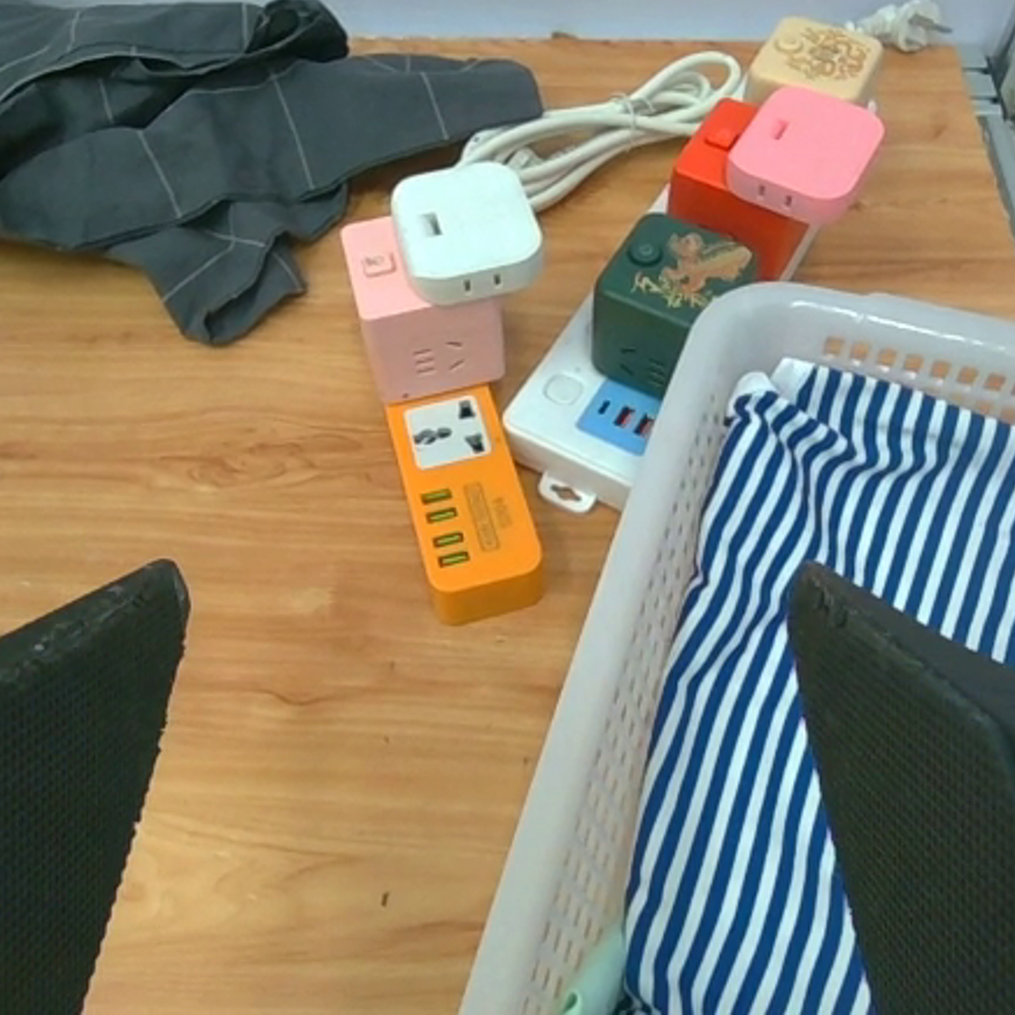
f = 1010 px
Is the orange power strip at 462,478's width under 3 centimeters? Nope
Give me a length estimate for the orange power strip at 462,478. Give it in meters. I'd guess 0.103 meters.
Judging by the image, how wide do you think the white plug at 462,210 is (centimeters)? Approximately 5.7 centimeters.
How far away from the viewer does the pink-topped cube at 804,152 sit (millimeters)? I'd say 439 millimeters.
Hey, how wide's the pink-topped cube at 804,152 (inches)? About 2.2 inches.
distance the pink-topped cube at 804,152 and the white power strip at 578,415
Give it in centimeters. Looks like 15.2 centimeters.
